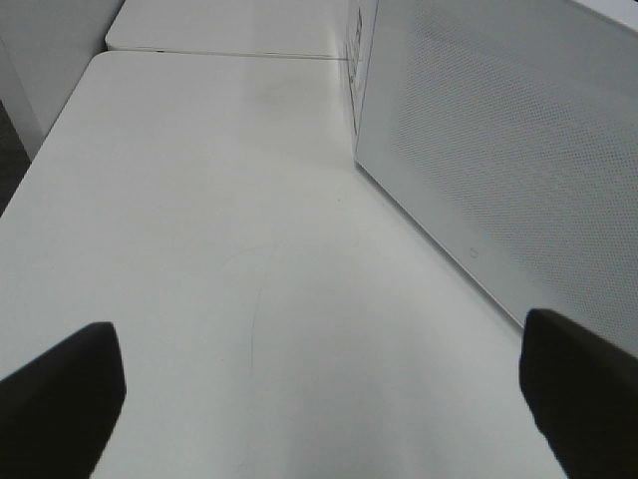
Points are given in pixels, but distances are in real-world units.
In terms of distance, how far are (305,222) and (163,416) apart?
8.42 inches

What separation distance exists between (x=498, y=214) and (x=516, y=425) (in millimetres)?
154

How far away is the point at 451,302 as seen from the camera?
427mm

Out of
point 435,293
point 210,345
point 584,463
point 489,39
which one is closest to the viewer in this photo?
point 584,463

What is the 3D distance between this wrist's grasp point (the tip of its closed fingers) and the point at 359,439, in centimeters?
25.4

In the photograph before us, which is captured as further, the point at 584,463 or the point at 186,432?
the point at 186,432

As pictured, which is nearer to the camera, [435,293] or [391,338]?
[391,338]

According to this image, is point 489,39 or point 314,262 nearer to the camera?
point 489,39

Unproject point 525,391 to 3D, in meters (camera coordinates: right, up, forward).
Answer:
(0.050, -0.042, 0.120)

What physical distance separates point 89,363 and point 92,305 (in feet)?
1.09

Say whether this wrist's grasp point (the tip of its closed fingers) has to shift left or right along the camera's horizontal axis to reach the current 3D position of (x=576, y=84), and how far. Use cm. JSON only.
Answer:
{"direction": "right", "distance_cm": 15.2}

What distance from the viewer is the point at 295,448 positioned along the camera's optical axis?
33.5 cm

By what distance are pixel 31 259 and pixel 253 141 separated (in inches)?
9.93

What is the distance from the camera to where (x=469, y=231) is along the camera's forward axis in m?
0.42

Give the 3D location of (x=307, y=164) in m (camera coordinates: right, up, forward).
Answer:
(-0.011, 0.059, 0.542)

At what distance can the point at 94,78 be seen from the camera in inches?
24.85

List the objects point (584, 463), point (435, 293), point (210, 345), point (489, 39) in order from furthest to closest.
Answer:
point (435, 293), point (210, 345), point (489, 39), point (584, 463)

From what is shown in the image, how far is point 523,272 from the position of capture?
38.2cm

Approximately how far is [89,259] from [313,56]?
0.42 m

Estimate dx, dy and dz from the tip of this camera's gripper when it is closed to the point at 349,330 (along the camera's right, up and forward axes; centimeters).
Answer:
(2.6, -6.0, 28.0)

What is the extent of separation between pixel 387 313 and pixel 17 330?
0.961 ft

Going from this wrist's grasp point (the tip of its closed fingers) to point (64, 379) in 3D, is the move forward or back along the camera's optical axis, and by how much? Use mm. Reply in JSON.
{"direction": "back", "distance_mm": 26}

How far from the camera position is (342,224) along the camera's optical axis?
483mm

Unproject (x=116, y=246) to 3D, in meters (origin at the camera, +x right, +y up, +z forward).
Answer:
(-0.182, -0.026, 0.447)

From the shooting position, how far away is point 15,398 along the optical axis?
0.08m

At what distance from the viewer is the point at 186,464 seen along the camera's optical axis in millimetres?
325

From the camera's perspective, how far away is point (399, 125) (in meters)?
0.44
